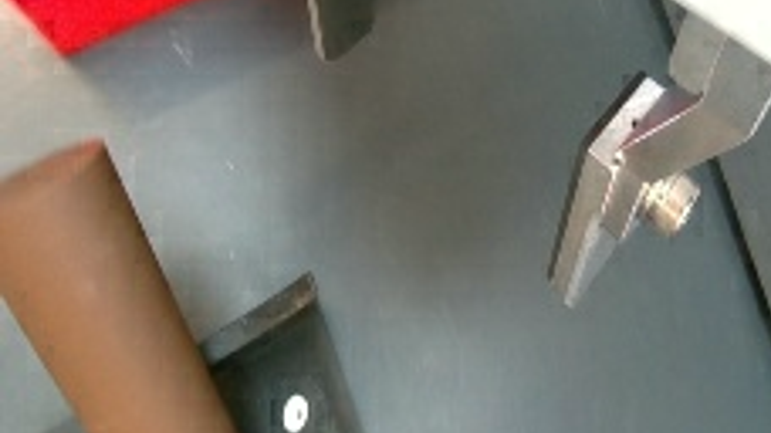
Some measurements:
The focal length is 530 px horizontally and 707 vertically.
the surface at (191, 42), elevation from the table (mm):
0
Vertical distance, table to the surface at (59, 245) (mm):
107
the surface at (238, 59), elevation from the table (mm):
0
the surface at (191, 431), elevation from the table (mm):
76
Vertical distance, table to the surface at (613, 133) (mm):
152
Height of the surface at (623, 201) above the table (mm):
150
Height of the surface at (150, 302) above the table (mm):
92
